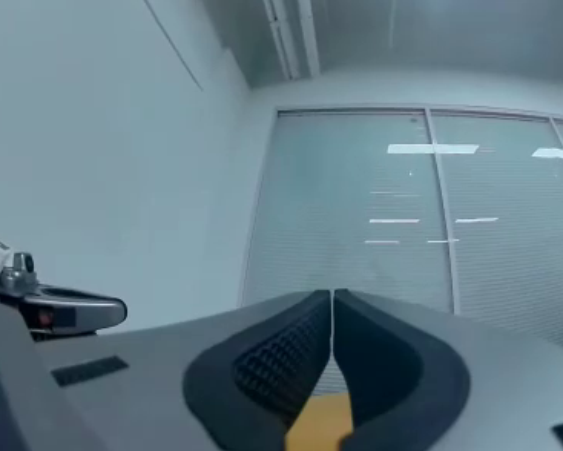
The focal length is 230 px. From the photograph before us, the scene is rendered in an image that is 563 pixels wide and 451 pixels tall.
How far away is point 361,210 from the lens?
3.932 feet

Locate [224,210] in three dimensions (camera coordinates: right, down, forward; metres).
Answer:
(-0.338, -0.081, 1.400)

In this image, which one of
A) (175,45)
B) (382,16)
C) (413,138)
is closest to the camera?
(175,45)

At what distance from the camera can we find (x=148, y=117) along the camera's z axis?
0.91 metres

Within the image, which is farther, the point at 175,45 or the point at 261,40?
the point at 261,40

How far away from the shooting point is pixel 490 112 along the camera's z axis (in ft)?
3.47

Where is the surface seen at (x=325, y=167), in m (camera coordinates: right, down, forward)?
(0.258, -0.337, 1.321)

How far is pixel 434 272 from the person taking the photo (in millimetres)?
1011

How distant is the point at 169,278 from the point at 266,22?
6.672 ft

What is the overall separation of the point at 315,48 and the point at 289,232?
1.28 m

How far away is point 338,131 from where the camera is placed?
1.37 m

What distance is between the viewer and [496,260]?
90.3 cm

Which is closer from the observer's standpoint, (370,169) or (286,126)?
(370,169)

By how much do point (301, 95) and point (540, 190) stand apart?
175.9cm

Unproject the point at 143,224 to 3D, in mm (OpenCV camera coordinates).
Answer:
(-590, 13, 968)

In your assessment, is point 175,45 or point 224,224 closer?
point 175,45

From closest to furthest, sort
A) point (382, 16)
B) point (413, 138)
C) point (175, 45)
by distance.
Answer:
point (175, 45) → point (413, 138) → point (382, 16)

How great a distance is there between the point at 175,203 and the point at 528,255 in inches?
73.69

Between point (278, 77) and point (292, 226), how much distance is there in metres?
1.22

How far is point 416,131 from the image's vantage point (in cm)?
121.2

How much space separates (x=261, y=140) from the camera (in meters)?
1.48

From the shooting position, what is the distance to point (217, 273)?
1.31 m

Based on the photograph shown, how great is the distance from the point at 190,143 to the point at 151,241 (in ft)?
1.76
